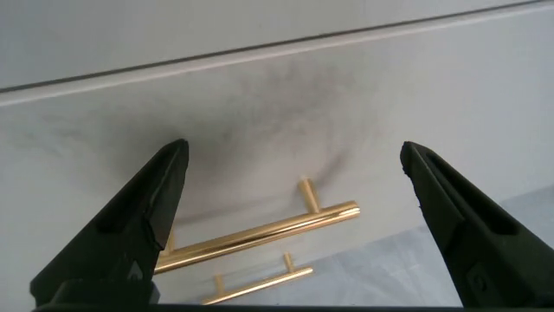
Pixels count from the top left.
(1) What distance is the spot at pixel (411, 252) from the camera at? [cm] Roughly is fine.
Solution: Maybe 61 centimeters.
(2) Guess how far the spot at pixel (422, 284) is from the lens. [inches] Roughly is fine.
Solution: Somewhere near 23 inches.
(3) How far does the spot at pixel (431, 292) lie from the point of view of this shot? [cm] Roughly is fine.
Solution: Its depth is about 57 centimeters.
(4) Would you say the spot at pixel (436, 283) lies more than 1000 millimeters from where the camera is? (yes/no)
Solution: No
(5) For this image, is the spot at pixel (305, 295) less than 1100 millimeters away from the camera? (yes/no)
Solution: Yes
